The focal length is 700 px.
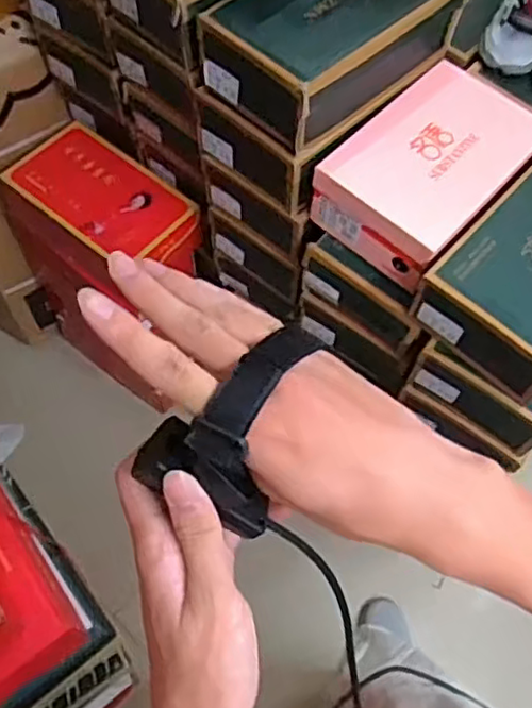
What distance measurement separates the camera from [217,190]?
1.08 metres

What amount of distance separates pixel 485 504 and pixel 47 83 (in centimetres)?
121.5

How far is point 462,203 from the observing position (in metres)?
0.86

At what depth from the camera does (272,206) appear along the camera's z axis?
100.6 centimetres

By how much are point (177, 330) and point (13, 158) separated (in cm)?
113.5

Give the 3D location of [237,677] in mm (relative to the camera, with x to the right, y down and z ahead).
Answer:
(-12, 144, 317)

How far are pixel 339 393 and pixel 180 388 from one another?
0.244 ft

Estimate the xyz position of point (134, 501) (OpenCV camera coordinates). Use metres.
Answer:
(-0.065, 0.073, 0.350)

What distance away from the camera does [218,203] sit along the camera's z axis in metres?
1.10

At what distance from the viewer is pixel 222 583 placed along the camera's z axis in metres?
0.32

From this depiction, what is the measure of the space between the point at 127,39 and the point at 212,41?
23.6 cm

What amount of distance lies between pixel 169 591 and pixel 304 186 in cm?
70.2

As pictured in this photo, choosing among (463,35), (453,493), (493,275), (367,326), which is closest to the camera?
(453,493)

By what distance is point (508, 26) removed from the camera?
3.177 feet

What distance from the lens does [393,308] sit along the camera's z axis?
945 millimetres

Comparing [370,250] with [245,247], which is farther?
[245,247]

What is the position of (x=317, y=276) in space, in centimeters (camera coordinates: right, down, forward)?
(7.5, -11.2, 101.2)

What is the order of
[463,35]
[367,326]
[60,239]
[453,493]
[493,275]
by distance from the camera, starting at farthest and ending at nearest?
[60,239], [463,35], [367,326], [493,275], [453,493]

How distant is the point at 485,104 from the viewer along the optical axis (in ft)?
3.15

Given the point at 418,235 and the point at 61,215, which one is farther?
the point at 61,215

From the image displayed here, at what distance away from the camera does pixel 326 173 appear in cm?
88.6

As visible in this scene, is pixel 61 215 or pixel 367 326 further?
pixel 61 215

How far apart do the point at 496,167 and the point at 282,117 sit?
0.937 feet
